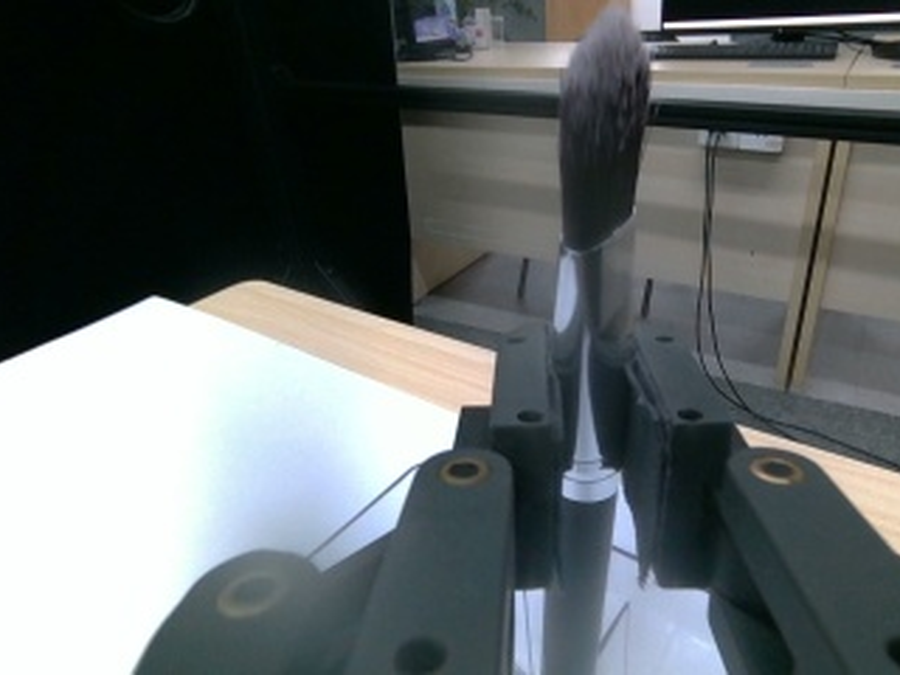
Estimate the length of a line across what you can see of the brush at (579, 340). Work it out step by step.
Physical span: about 1.1 cm
Edges: (554, 340), (625, 342)
Span in the image = sqrt((625 - 554)^2 + (342 - 340)^2) = 71 px
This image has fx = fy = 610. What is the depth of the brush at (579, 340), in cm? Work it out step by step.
Depth = focal length * physical span / span in the image = 610 * 1.1 / 71 = 9.5 cm
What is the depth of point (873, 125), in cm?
81.3
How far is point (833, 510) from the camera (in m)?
0.063
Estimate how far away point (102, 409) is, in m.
0.431
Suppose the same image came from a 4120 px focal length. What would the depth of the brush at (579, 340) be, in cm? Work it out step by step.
Depth = focal length * physical span / span in the image = 4120 * 1.1 / 71 = 63.8 cm
